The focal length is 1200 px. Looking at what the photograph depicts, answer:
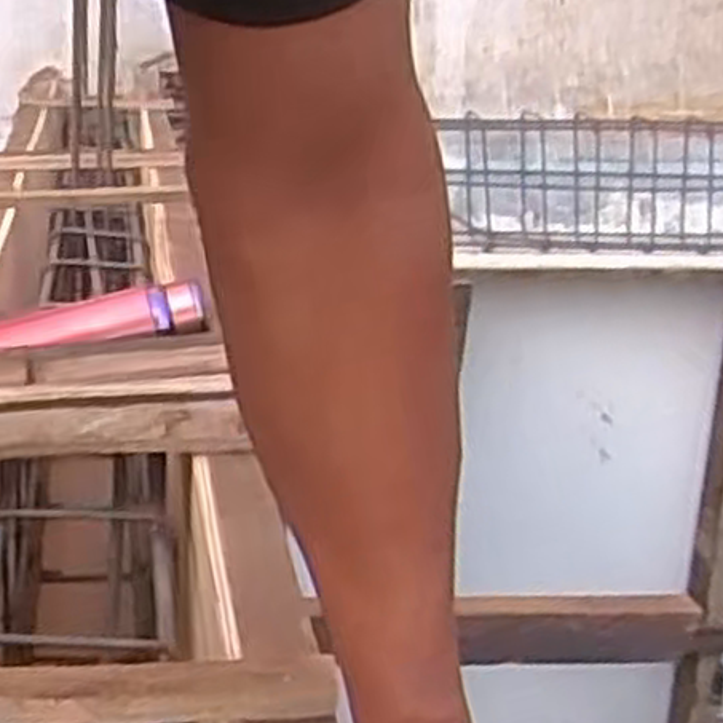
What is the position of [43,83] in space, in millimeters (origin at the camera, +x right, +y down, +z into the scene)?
(-763, -669, 2811)

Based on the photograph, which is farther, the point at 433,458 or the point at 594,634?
the point at 594,634

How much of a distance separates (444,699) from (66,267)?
128.7cm

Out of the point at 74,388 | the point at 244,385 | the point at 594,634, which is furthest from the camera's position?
the point at 594,634

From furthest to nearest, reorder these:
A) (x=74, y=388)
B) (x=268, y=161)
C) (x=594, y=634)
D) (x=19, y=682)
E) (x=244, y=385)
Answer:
(x=594, y=634), (x=74, y=388), (x=19, y=682), (x=244, y=385), (x=268, y=161)

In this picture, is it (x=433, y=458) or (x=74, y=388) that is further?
(x=74, y=388)

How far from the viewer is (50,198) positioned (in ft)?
5.759

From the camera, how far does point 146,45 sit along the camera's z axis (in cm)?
282.2

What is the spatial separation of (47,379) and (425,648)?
59.1cm

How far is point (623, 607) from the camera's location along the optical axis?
159.4cm

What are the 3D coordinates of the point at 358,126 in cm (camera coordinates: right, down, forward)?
(-0.1, -7.1, 35.9)

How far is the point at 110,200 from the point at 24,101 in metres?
1.167

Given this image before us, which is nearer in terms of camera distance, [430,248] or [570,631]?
[430,248]

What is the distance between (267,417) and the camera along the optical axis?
41.9 centimetres

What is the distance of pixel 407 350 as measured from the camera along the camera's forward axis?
40.9 centimetres

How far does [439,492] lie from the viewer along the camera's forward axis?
44.5cm

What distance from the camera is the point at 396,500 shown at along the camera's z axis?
0.432m

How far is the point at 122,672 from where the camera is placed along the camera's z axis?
623 mm

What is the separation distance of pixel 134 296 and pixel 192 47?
0.745 metres

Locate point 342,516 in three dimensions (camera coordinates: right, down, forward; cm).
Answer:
(-0.7, 5.3, 42.0)

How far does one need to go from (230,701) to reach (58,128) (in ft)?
7.839

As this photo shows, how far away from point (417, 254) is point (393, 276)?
1.1 centimetres

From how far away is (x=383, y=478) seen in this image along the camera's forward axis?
42.5 centimetres
